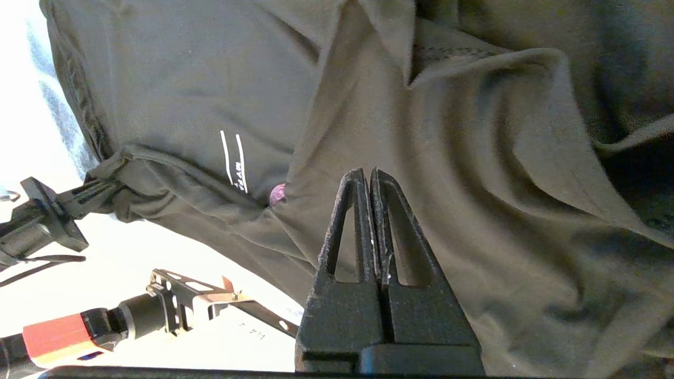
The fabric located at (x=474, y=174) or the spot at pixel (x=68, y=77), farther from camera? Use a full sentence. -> In terms of distance to the camera, between the fabric located at (x=474, y=174) and the spot at pixel (x=68, y=77) the larger belongs to the spot at pixel (x=68, y=77).
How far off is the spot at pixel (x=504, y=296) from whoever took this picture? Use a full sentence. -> From the viewpoint of this photo, the spot at pixel (x=504, y=296) is 15.8 cm away.
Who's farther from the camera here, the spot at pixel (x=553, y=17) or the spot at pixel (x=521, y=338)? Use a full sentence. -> Comparing the spot at pixel (x=521, y=338) and the spot at pixel (x=553, y=17), the more distant object is the spot at pixel (x=521, y=338).
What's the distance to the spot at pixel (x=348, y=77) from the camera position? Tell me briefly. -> The spot at pixel (x=348, y=77) sits 16.5 cm from the camera.
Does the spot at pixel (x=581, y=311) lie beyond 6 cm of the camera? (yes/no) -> Yes.
